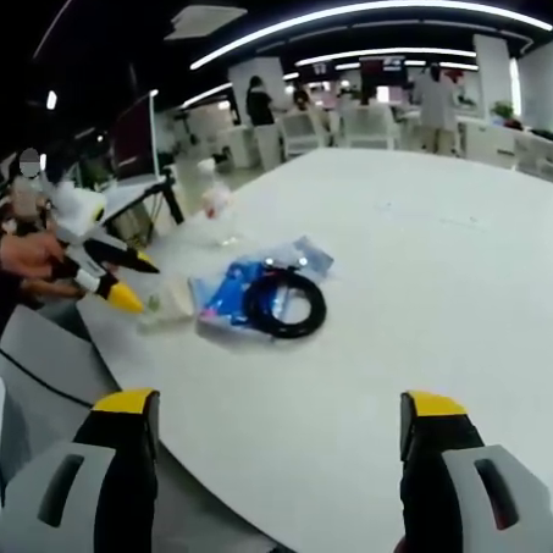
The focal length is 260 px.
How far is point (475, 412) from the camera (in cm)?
17.3
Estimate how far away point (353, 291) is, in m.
0.354
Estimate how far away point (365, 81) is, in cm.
226.2
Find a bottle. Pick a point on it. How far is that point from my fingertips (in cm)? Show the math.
Where the fingertips would meet: at (293, 381), depth: about 12.8 cm
Bottle: at (216, 195), depth: about 47.4 cm
Forward = object depth - fingertip depth = 47.4 - 12.8 = 34.6 cm
Right of the fingertips: about -11.7 cm
Down from the fingertips: about -20.7 cm
Total distance = sqrt(forward^2 + right^2 + down^2) = sqrt(34.6^2 + (-11.7)^2 + (-20.7)^2) = 42.0 cm
